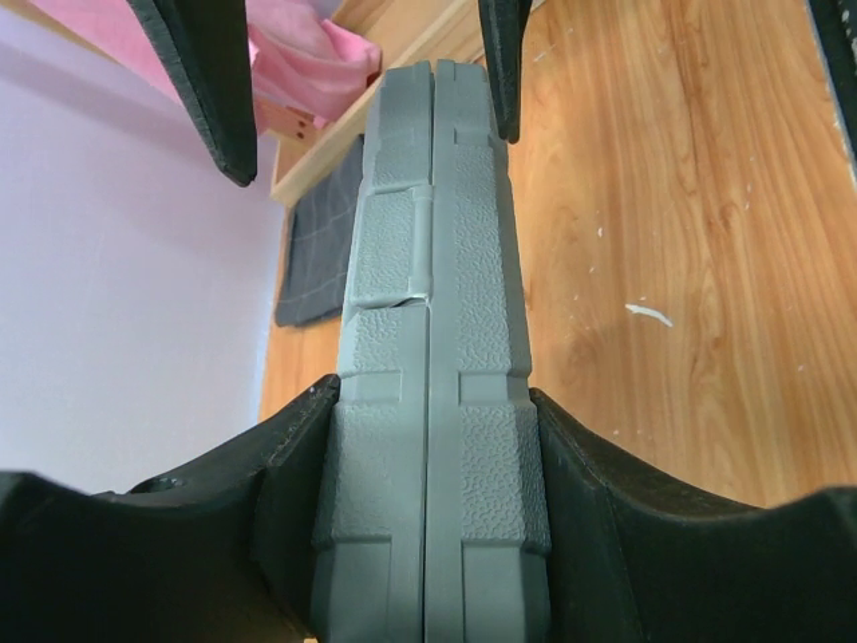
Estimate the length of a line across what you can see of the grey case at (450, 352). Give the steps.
Physical size ~ 4.4 cm
Edges: (339, 350), (529, 354)
Apparent size = sqrt((529 - 339)**2 + (354 - 350)**2) = 190 px
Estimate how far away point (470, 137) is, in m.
0.158
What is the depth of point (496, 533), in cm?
9.6
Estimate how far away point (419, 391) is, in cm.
11.2
